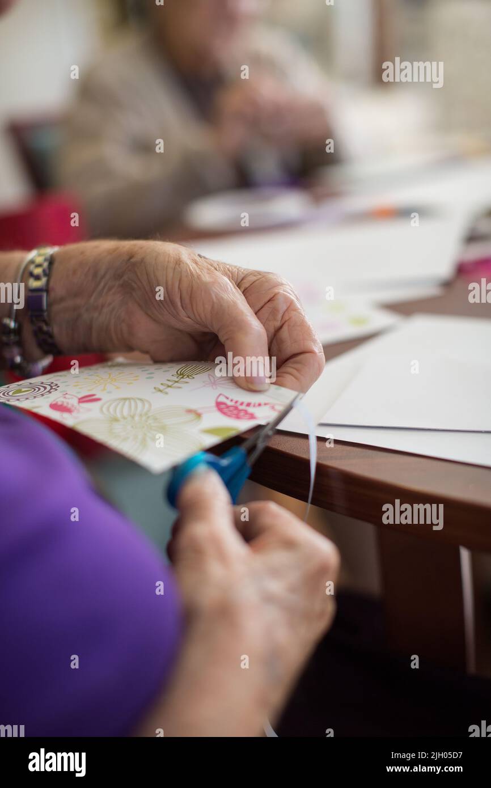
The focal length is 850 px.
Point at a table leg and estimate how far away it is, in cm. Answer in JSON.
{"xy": [427, 600], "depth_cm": 47.5}
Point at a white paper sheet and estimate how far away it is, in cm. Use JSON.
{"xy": [351, 254], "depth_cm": 72.6}
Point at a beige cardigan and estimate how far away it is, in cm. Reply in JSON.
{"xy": [153, 116], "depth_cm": 111.5}
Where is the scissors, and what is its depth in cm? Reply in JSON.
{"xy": [228, 460], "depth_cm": 37.4}
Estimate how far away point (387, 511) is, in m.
0.381
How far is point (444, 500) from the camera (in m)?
0.364
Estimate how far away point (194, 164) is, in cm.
99.7
